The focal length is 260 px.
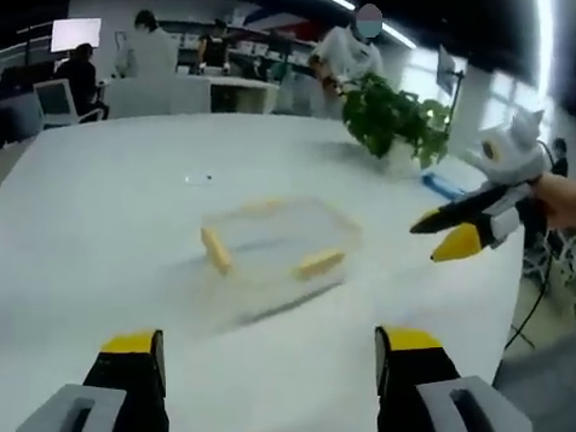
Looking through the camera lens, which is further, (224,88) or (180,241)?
(224,88)

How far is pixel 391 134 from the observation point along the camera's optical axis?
70.0 centimetres

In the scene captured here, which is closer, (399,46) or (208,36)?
(208,36)

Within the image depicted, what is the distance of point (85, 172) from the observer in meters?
0.420

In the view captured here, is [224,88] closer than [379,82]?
No

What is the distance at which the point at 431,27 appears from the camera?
135.02 inches

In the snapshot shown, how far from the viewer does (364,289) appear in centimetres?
32.6

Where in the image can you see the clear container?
[277, 245]

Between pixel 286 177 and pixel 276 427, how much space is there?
1.616 ft

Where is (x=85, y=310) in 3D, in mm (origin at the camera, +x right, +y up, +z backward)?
(-214, -103, -197)

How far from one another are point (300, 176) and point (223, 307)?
402mm

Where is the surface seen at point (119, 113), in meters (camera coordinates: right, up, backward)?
(-0.651, 0.402, -0.783)

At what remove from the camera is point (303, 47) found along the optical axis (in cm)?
448.5

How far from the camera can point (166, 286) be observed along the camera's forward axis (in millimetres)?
261

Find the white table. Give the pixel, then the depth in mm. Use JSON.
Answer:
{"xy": [81, 249], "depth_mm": 261}

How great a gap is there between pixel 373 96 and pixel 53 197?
0.831m

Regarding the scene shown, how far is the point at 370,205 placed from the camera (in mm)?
549

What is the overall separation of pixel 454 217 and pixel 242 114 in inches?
40.92

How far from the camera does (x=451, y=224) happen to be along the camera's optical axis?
0.877 feet
